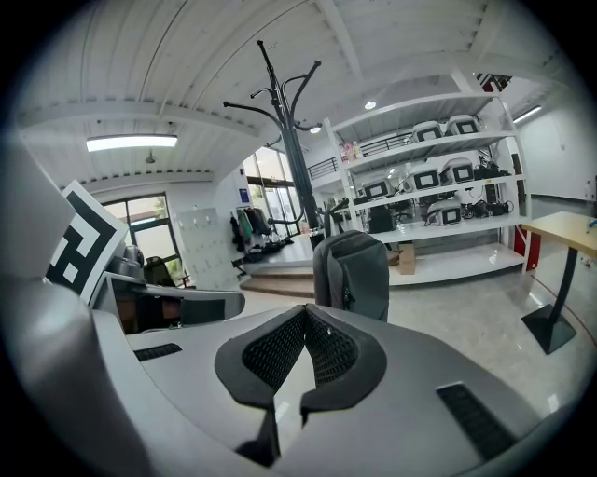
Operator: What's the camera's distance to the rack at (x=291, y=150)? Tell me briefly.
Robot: It's about 1.4 feet away.
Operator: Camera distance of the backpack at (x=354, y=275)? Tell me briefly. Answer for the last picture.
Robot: About 1.1 feet from the camera.
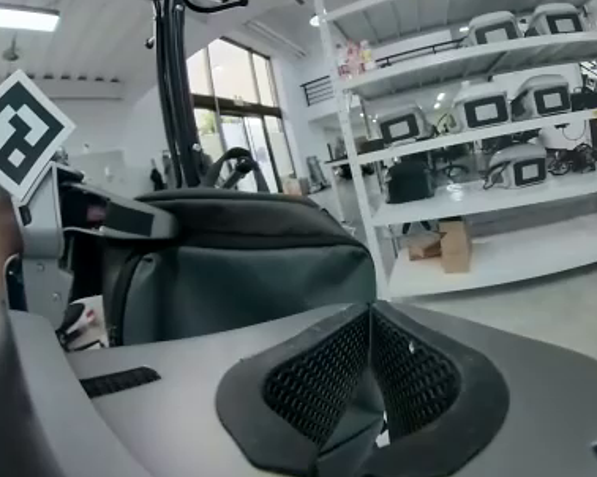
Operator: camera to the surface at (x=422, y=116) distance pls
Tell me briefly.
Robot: Somewhere near 3.6 feet.
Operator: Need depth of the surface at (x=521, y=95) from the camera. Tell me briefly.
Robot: Close to 2.5 feet.
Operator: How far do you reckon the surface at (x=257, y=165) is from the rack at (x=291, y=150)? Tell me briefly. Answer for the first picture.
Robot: Close to 17.7 feet.
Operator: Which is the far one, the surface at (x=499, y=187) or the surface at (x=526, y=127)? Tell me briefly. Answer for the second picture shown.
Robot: The surface at (x=499, y=187) is farther.
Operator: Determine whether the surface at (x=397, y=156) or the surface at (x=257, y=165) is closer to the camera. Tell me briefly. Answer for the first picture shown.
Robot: It's the surface at (x=397, y=156).
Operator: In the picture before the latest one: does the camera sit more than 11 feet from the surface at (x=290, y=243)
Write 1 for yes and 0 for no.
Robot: 1
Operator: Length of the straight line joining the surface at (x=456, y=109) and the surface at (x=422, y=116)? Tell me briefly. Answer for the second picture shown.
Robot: Best guess: 0.7 feet.
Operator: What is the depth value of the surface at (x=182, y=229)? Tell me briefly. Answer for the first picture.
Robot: Close to 7.0 feet.
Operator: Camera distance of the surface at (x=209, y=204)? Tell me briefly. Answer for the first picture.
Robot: 10.0 feet or so.
